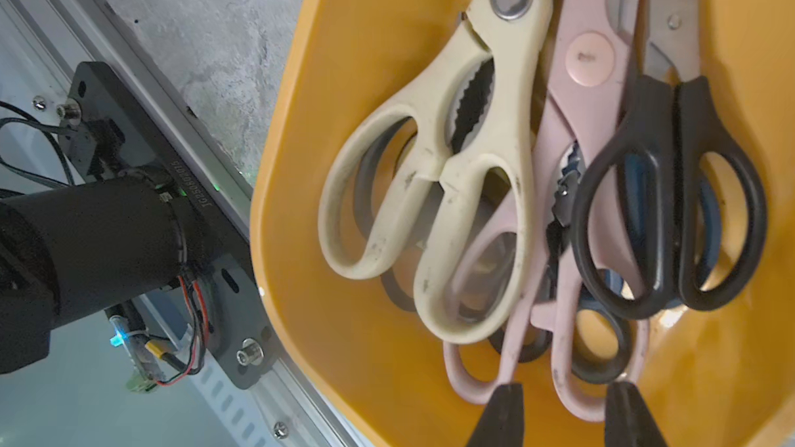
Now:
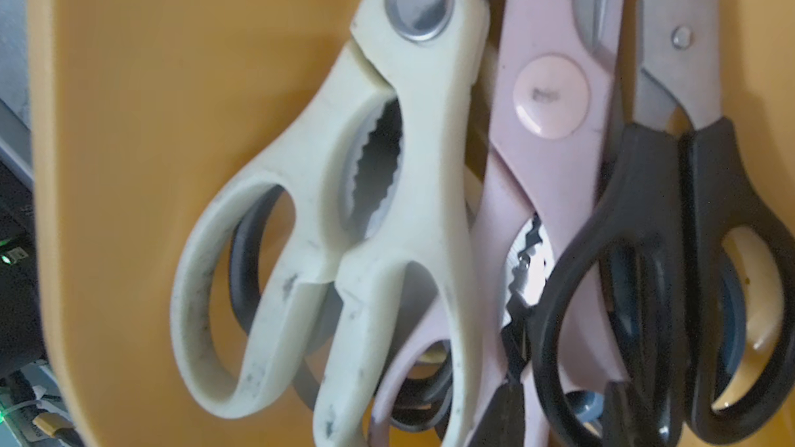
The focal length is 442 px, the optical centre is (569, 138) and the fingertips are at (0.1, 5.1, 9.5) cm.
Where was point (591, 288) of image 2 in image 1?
[612, 188]
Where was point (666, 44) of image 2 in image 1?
[664, 25]
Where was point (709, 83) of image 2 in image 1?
[692, 52]
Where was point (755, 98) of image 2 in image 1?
[723, 66]
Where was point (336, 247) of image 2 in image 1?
[443, 154]
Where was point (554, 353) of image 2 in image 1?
[586, 226]
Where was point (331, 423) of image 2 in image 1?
[428, 280]
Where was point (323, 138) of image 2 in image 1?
[442, 81]
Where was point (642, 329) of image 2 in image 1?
[647, 228]
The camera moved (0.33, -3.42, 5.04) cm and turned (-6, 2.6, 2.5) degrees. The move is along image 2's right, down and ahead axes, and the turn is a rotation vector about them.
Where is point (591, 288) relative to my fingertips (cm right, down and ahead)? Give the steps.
In image 1: (612, 188)
Lens distortion: small
Without the rotation = (612, 188) rotated by (6, -2.6, -2.5) degrees = (593, 140)
Shift in y = 140 - 288 = -148 px
Pixels from centre = 140 - 138 = 2 px
Depth = (focal length * move down - pixels from centre * move ahead) / shift = (442 * (-3.42) - 2 * 5.04) / (-148) = (-1511.64 - 10.08) / (-148) = -1521.72 / (-148) = 10.3 cm
Right of the camera ~ 0.5 cm
Down from the camera ~ 3.3 cm
From the fingertips = (right, down, depth) - fingertips = (0.5, 3.3, 10.3) - (0.1, 5.1, 9.5) = (0.4, -1.8, 0.8) cm
Between the fingers? no
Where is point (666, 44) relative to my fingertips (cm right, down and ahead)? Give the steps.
In image 1: (664, 25)
Lens distortion: small, but non-square pixels can throw off triangulation
Depth ~ 8.7 cm
Right of the camera ~ 1.9 cm
Down from the camera ~ -1.7 cm
From the fingertips = (right, down, depth) - fingertips = (1.9, -1.7, 8.7) - (0.1, 5.1, 9.5) = (1.8, -6.8, -0.8) cm
Between the fingers? no
